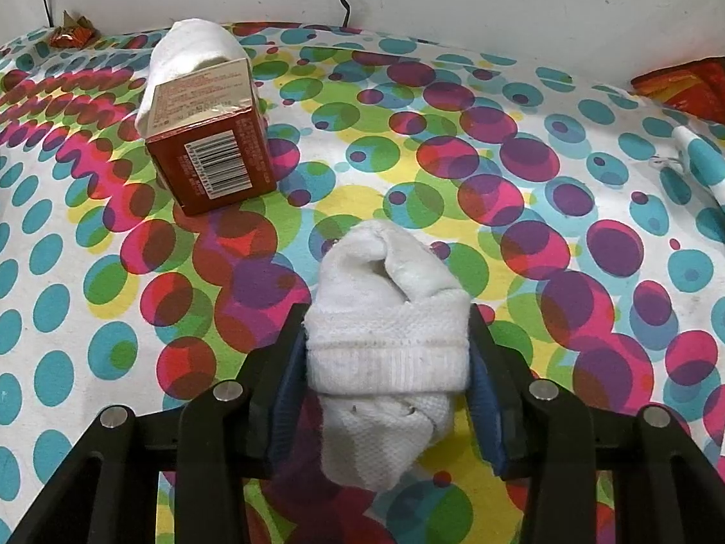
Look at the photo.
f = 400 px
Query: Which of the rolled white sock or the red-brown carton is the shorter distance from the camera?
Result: The rolled white sock.
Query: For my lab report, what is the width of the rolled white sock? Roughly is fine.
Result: 39 mm.
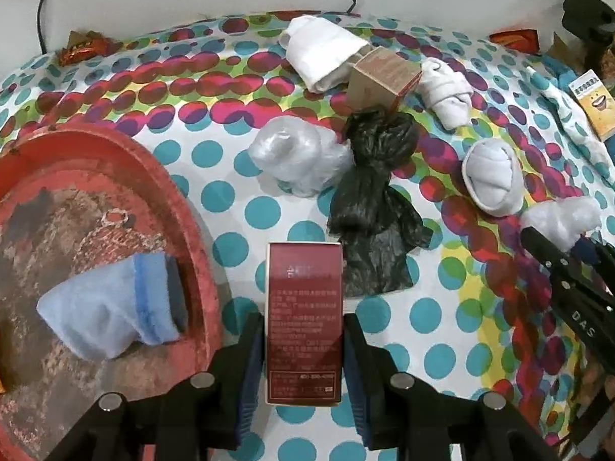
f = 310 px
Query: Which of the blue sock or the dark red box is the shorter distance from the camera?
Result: The dark red box.
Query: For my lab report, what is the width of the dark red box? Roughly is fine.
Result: 28 mm.
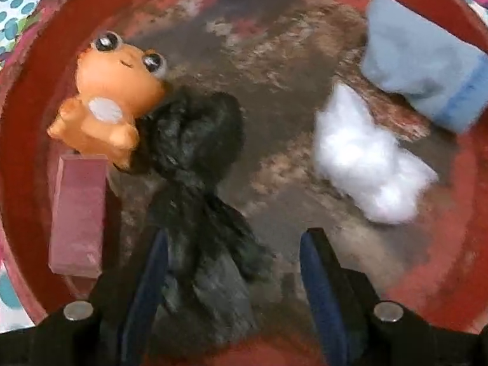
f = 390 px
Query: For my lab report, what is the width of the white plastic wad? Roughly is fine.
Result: 41 mm.
